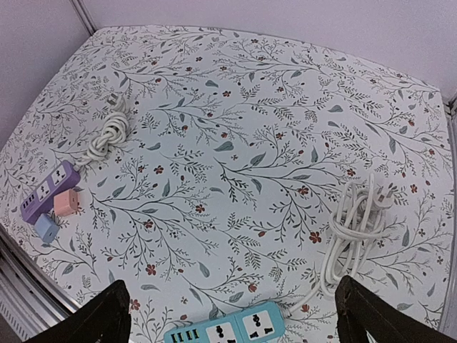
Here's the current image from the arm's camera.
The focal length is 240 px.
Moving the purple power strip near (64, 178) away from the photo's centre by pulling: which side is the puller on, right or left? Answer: left
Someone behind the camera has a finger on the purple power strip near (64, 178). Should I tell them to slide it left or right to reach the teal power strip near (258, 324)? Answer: right
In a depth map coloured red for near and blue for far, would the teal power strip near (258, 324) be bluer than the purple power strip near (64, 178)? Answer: no
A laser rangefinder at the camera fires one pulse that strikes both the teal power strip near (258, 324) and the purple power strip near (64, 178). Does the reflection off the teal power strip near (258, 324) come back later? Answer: no
